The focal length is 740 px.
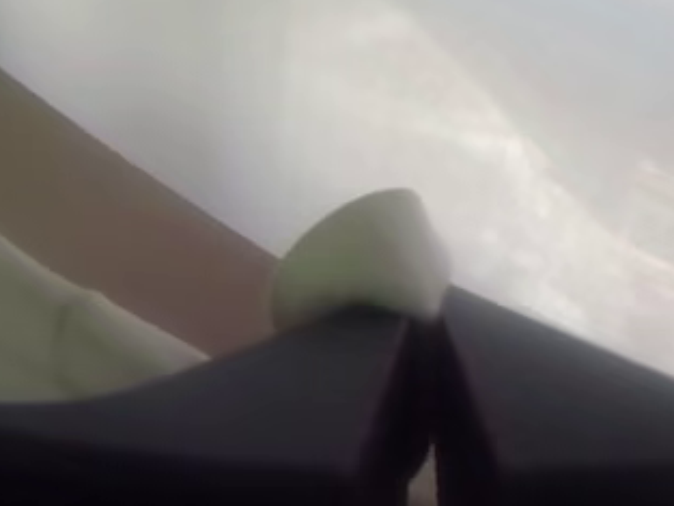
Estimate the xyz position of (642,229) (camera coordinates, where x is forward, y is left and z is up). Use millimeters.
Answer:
(577, -251, 14)

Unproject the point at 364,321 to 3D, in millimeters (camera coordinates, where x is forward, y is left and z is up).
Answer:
(84, -3, -8)

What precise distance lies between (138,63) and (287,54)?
0.856ft

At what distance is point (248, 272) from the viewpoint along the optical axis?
0.543 metres

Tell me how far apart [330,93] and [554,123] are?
0.767ft

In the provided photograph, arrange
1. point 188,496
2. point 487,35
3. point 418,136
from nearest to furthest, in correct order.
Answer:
point 188,496 → point 487,35 → point 418,136

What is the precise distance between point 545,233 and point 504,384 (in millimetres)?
608

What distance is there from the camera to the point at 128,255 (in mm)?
543

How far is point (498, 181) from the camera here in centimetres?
64.3

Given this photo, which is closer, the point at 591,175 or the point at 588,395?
the point at 588,395

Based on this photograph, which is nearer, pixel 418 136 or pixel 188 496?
pixel 188 496

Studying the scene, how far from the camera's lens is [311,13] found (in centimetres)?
67.2

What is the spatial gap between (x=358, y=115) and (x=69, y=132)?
27.5cm

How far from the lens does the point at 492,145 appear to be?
62.7 centimetres

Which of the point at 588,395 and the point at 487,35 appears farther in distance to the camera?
the point at 487,35

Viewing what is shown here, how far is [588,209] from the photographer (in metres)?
0.600

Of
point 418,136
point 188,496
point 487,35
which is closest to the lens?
point 188,496

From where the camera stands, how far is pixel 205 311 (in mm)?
514

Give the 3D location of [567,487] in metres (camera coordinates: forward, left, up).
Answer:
(0.039, -0.012, -0.014)

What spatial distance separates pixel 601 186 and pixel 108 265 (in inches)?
15.50

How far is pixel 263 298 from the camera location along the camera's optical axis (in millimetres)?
526

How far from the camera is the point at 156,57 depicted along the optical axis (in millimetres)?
856

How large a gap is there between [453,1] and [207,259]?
0.283m
